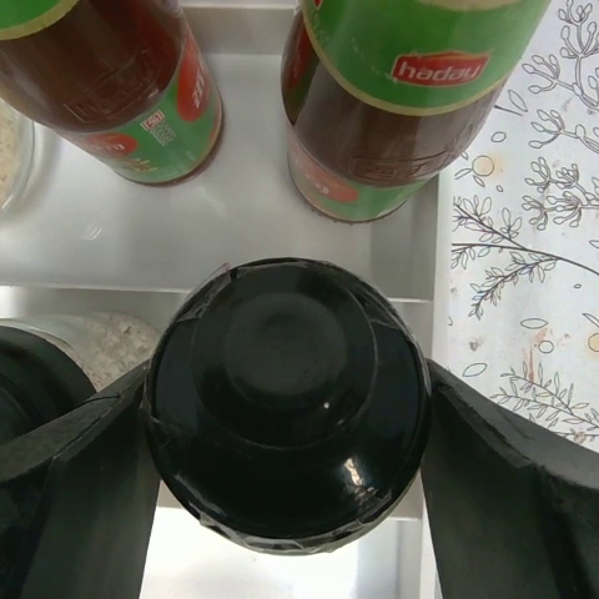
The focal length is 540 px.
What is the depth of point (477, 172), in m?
0.227
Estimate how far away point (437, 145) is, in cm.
11.5
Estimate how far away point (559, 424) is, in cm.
22.9
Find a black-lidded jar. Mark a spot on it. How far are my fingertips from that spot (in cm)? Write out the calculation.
Where the fingertips would meet: pixel (291, 372), depth ≈ 14.9 cm
Black-lidded jar: pixel (287, 398), depth ≈ 9.9 cm
Forward = object depth - fingertip depth = 9.9 - 14.9 = -5.0 cm
Right of the fingertips ≈ -0.1 cm
Down from the fingertips ≈ -0.1 cm
Straight-line distance = √(forward² + right² + down²) = √((-5.0)² + (-0.1)² + (-0.1)²) = 5.0 cm
